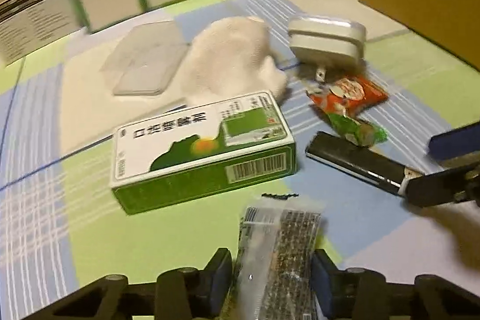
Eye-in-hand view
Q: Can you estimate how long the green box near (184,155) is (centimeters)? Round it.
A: 11 centimeters
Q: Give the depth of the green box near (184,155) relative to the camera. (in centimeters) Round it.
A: 19 centimeters
